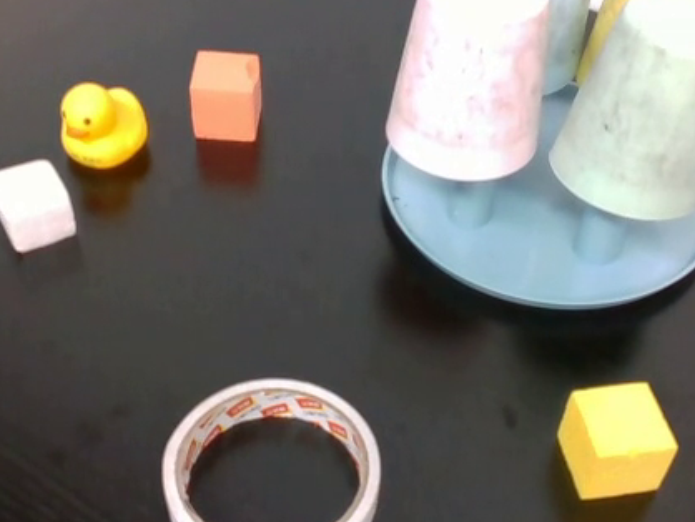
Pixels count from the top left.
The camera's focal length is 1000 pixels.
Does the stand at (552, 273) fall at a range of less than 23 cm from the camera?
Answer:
No.
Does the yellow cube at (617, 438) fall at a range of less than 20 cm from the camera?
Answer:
No.
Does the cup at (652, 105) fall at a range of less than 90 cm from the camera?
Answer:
Yes.
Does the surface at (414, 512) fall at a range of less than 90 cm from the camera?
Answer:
Yes.
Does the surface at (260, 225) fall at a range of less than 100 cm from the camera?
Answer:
Yes.
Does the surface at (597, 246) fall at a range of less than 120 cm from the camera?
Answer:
Yes.
